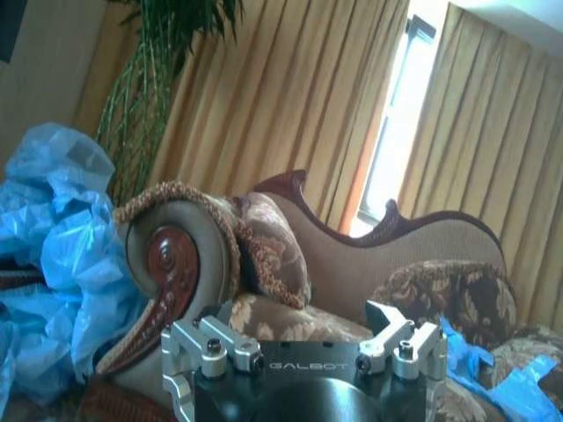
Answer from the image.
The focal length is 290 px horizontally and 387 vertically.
- For the floral sofa @ [290, 272] and the curtains @ [263, 105], which is farther from the camera?
(a) the curtains
(b) the floral sofa
- a
- depth of the spot at [271, 276]
(a) 0.88 m
(b) 4.17 m
(c) 0.40 m
(d) 1.91 m
- a
- What distance is the spot at [530, 360] from the camera at?
(a) 1.16 m
(b) 0.53 m
- a
